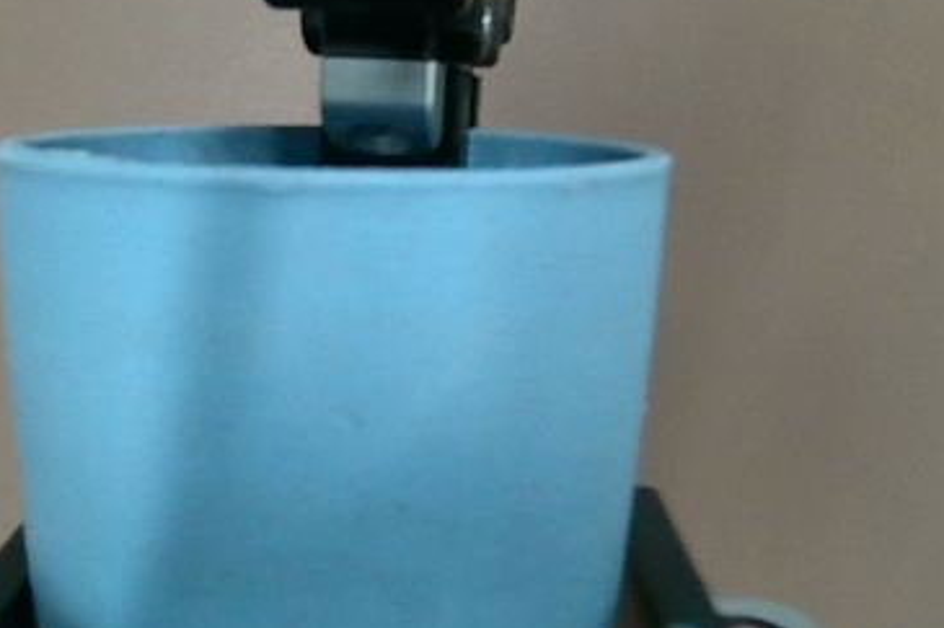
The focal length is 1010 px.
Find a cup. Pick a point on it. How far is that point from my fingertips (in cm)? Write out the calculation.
Where the fingertips would meet: pixel (356, 557), depth ≈ 16.4 cm
Cup: pixel (327, 401), depth ≈ 9.6 cm
Forward = object depth - fingertip depth = 9.6 - 16.4 = -6.8 cm
Right of the fingertips ≈ 0.1 cm
Down from the fingertips ≈ -4.1 cm
Total distance = sqrt(forward^2 + right^2 + down^2) = sqrt((-6.8)^2 + 0.1^2 + (-4.1)^2) = 7.9 cm
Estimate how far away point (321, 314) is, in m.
0.09
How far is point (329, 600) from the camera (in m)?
0.10
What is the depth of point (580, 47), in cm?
57.7
